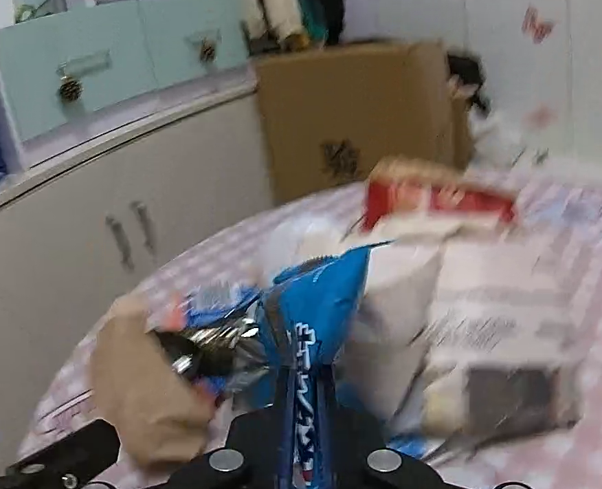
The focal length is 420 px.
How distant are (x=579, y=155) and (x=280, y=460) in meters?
1.701

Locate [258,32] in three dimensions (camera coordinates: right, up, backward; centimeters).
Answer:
(-12.7, 64.0, -116.5)

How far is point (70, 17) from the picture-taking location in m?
0.695

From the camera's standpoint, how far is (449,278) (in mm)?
190

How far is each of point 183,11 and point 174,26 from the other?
54mm

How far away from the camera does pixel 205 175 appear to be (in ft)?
3.238

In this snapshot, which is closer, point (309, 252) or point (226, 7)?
point (309, 252)

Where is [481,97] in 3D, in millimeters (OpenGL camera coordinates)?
(624, 521, -1326)

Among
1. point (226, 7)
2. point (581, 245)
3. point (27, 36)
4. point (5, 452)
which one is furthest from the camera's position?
point (226, 7)

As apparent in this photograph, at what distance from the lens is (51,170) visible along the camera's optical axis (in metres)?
0.647

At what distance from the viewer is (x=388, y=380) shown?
0.149m

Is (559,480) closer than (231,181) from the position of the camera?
Yes

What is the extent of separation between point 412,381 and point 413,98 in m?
0.873

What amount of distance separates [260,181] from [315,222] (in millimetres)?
961

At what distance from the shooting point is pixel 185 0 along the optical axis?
0.946m

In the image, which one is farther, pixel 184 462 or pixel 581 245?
pixel 581 245

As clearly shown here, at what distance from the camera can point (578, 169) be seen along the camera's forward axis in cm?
121.9

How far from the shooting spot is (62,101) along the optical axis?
73.2 cm

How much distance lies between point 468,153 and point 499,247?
4.066 feet

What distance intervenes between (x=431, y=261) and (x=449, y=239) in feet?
0.086

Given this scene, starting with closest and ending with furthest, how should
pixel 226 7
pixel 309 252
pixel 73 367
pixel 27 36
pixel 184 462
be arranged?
pixel 184 462 < pixel 309 252 < pixel 73 367 < pixel 27 36 < pixel 226 7

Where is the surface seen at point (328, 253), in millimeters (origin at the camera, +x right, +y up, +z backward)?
(14, -4, -209)

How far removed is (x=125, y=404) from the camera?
17.3cm
